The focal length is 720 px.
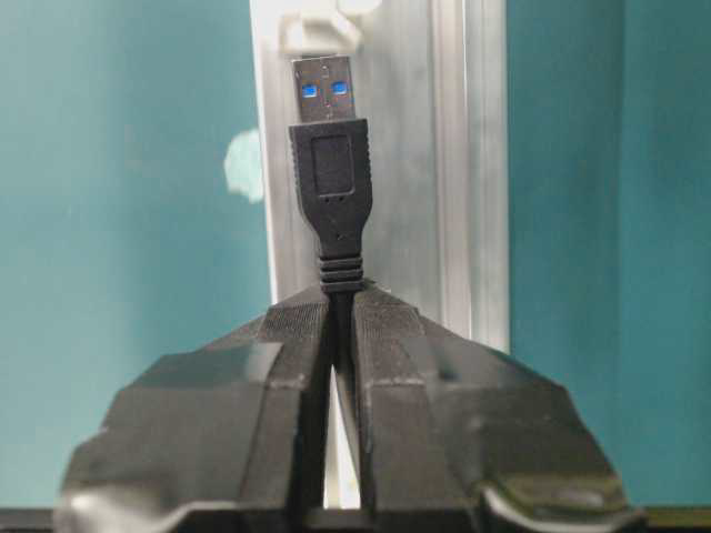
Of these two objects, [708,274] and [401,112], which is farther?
[708,274]

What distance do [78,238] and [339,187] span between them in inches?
3.27

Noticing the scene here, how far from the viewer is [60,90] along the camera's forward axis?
0.601 ft

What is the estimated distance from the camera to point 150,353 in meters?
0.20

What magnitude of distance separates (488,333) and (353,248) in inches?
2.24

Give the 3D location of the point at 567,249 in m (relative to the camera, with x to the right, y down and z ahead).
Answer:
(0.061, -0.008, 0.205)

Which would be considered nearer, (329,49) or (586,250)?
(329,49)

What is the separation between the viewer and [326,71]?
14.7 centimetres

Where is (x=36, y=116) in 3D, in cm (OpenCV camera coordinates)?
(-8.0, -4.1, 18.4)

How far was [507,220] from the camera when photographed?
18.9cm

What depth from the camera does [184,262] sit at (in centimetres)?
19.4

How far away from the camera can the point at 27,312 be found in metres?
0.19

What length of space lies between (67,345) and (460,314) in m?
0.11

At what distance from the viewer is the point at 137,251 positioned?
0.19 m

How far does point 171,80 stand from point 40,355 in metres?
0.08

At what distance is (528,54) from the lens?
0.637 feet

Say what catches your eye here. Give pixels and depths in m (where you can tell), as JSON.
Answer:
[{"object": "silver rail", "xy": [472, 168], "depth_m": 0.187}, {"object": "small white ring", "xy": [323, 34]}]
